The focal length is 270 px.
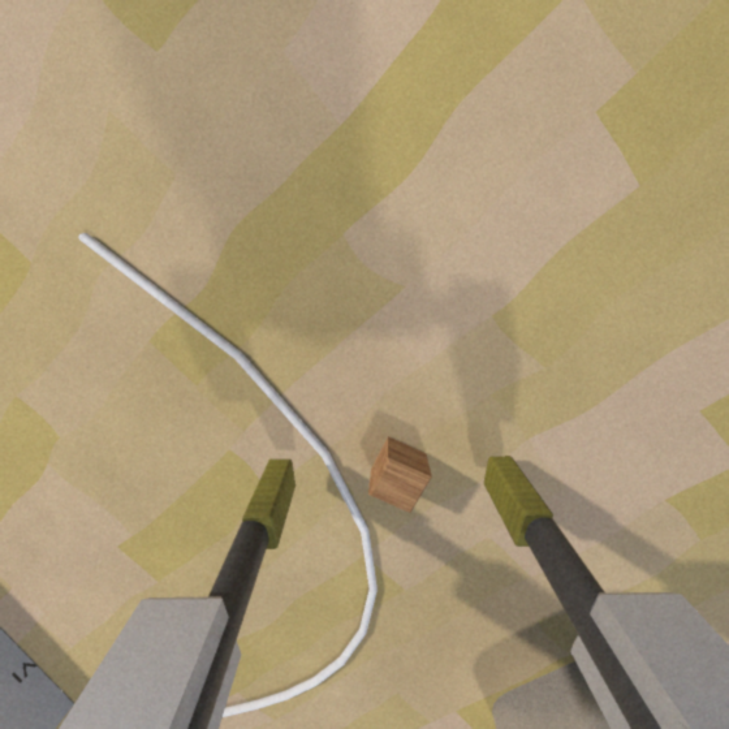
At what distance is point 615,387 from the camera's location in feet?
0.378

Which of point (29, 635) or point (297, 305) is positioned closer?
point (297, 305)

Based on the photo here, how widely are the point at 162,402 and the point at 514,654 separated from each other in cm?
23.6

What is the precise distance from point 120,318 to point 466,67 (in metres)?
0.172

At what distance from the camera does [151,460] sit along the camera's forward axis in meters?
0.145

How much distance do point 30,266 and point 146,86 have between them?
9.5 centimetres

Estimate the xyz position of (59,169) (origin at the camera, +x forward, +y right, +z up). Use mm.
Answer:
(114, -127, 81)

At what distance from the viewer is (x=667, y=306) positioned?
10.6 cm

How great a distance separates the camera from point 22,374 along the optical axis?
139 mm

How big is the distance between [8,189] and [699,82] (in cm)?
26.4

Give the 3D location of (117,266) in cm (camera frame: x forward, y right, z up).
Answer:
(11.7, -10.5, 4.2)

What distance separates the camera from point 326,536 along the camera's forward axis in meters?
0.147

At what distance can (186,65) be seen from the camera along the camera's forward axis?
0.101 metres

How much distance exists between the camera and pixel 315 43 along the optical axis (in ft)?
0.315

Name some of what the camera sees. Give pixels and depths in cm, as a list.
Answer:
- cube (400, 474): 11.2 cm

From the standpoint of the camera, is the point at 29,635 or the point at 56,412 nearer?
the point at 56,412

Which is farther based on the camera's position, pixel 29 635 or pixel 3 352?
pixel 29 635

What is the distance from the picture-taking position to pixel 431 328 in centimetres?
11.6
